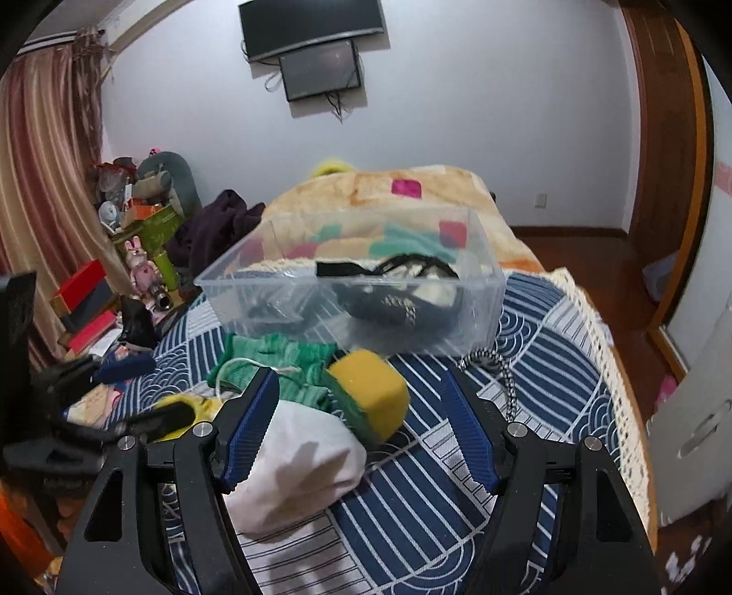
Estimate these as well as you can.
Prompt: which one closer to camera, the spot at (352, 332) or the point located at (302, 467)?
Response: The point located at (302, 467)

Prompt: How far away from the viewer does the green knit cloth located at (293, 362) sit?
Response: Approx. 20.2 centimetres

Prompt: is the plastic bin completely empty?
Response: no, there's a dark item inside it.

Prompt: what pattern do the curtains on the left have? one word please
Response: striped

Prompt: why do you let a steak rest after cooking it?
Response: so the juices stay in the meat

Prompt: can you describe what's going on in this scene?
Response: a gripper with black and blue fingers is reaching over a table or bed covered in a navy and white patterned cloth. there's a clear plastic bin with something dark in it, and in front of it are a green cloth, a white cloth and a yellow and green block-like item. behind that you can see a pale wall with two dark screens, curtains on the left and a doorway on the right.

